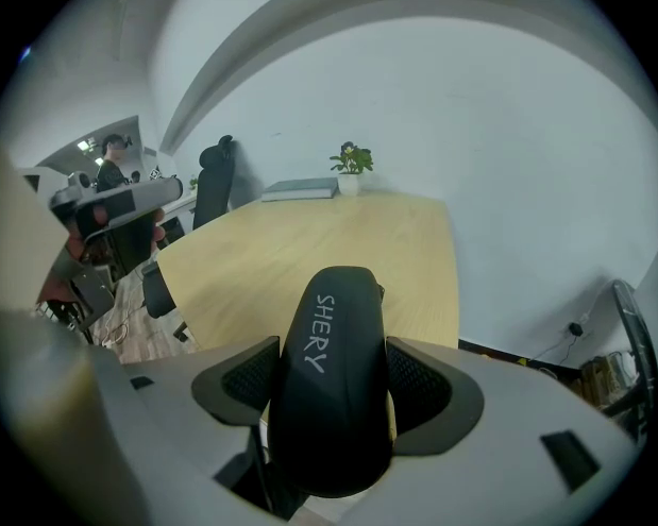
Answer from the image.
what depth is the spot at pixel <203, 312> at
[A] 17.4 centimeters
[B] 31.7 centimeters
A
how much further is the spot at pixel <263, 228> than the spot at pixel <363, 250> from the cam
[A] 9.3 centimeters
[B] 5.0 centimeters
A
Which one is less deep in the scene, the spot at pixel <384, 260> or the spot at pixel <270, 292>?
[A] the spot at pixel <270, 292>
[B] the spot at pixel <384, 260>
A
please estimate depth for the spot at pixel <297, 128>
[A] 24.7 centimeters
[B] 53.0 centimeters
B
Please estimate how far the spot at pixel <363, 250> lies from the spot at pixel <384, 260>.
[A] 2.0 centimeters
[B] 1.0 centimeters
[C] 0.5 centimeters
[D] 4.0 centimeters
D
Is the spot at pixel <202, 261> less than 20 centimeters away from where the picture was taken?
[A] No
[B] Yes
A
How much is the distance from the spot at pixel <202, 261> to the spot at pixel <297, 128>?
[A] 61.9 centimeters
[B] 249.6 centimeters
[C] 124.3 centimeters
A
